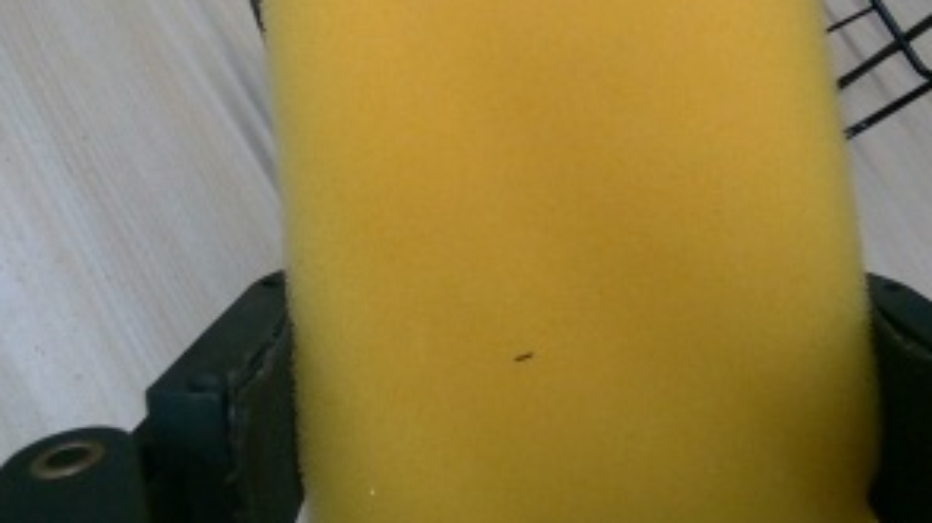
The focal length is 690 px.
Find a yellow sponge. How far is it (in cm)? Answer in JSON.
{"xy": [581, 312], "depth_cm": 8.1}
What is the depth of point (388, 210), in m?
0.080
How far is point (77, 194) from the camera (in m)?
0.213
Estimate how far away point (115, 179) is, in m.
0.217
